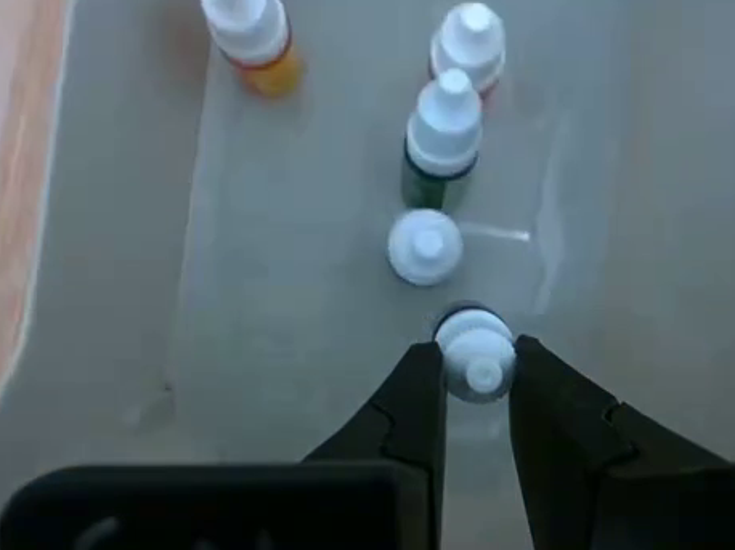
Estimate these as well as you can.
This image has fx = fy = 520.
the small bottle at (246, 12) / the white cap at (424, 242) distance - 0.07 m
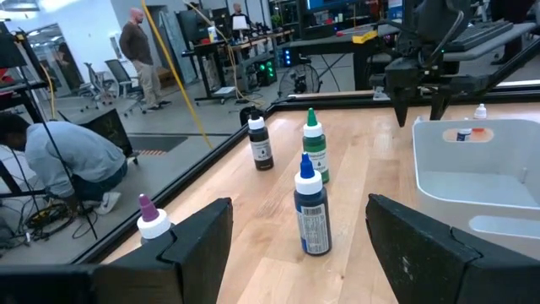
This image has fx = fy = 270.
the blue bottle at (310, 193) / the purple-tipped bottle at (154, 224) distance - 0.15 m
